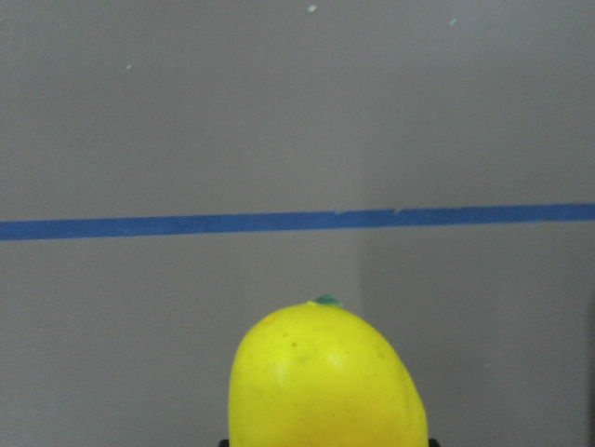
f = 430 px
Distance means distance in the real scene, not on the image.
What's the length of the vector from the point at (267, 319) to the point at (158, 401)? Reply in plain English.

Looks like 10.8 cm.

Taking depth into account, what's the distance between the point at (215, 396) and the point at (134, 277)? Reply in plain English.

About 7.8 cm, straight-line.

I'd like the distance from the camera to the point at (267, 319). Reply in plain English.

16.9 cm, roughly.

please estimate depth for the point at (215, 396)
Reply in plain English.

I'd estimate 23.6 cm.

Where along the depth axis is the point at (158, 401), counting from the camera? Reply in plain English.

Estimated at 23.4 cm.

What's the depth of the point at (588, 414) in this frame? Reply in plain English.

Its depth is about 24.9 cm.

What's the camera depth reading for the point at (17, 256)? Reply in plain English.

Looks like 22.9 cm.

